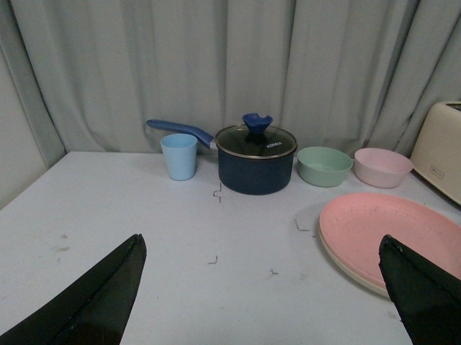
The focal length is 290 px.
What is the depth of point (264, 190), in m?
0.575
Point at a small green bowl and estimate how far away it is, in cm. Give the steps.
Location: (318, 172)
Edges: (298, 166), (351, 166)
Size in the image = 351 - 298 = 53 px
Physical size ≈ 11.2 cm
Distance = focal length × physical size / size in the image = 290 × 11.2 / 53 = 61.3 cm
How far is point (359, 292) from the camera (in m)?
0.386
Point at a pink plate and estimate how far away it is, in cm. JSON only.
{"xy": [356, 221], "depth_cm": 50.3}
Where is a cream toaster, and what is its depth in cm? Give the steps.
Location: (436, 156)
Edges: (435, 104), (435, 186)
Size in the image = 186 - 104 = 82 px
Physical size ≈ 17.7 cm
Distance = focal length × physical size / size in the image = 290 × 17.7 / 82 = 62.6 cm
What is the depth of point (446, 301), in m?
0.073
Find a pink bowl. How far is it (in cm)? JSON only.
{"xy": [385, 174], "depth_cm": 59.2}
